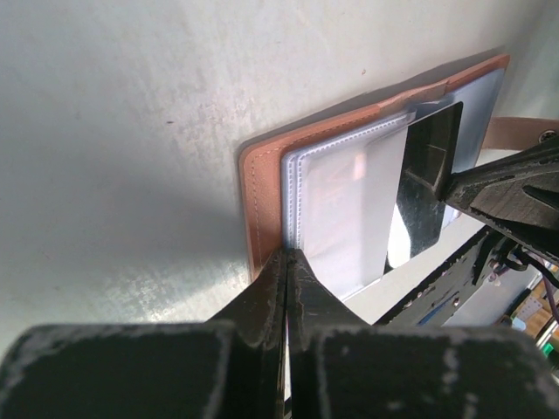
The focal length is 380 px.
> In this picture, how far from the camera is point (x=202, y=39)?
around 9.0 centimetres
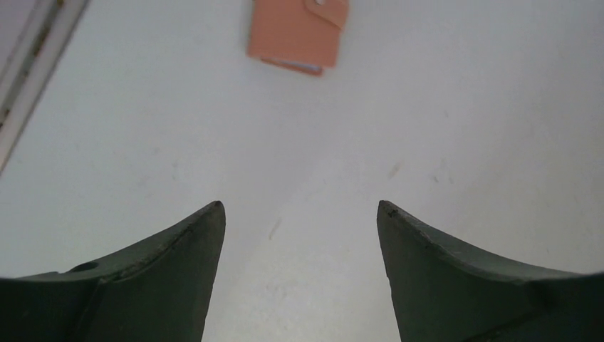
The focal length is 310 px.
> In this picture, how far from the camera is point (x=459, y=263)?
around 7.5 centimetres
